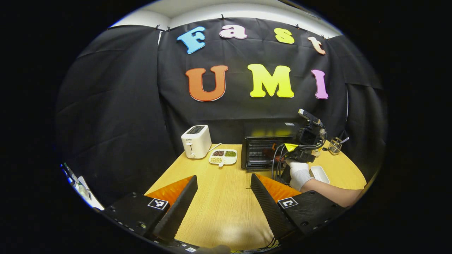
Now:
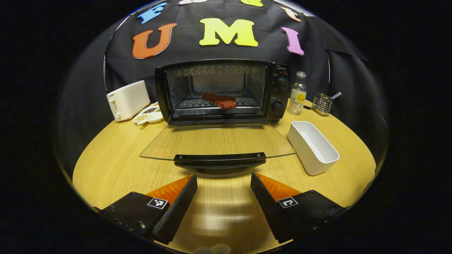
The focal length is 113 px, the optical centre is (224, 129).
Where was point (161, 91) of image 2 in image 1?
[245, 150]
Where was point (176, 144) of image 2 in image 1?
hidden
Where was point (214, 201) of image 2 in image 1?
hidden
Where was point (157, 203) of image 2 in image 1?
on the gripper
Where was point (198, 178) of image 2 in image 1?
hidden
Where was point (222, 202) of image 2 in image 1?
hidden
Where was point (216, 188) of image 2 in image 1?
hidden
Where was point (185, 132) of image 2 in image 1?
[255, 173]
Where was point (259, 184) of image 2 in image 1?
on the gripper
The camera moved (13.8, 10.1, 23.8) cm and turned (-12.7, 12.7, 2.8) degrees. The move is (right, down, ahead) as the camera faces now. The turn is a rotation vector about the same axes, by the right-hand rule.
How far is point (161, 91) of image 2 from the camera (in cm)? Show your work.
Same point in image 1: (245, 150)
Lens distortion: too large to triangulate
Estimated depth ≈ 22.7 cm
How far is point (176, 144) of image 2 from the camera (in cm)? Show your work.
Same point in image 1: hidden, so can't triangulate
Estimated depth ≈ 23.5 cm
